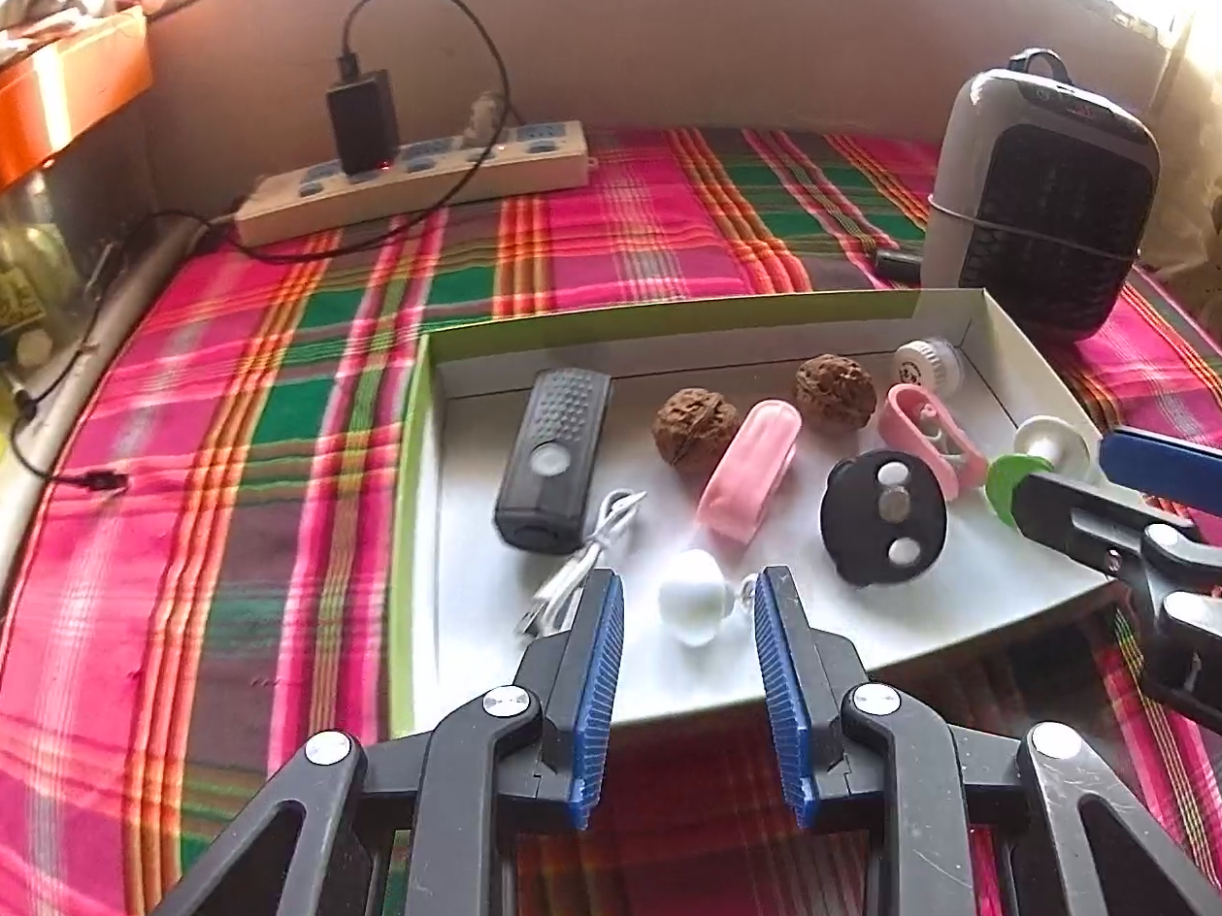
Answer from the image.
The pink clip at (x=738, y=494) less wide than 4.6 cm? Write 1 for yes and 0 for no.
1
What's the spatial distance between the black remote at (x=539, y=511) and the pink clip at (x=738, y=494) (centimeters)?
Roughly 5.9 cm.
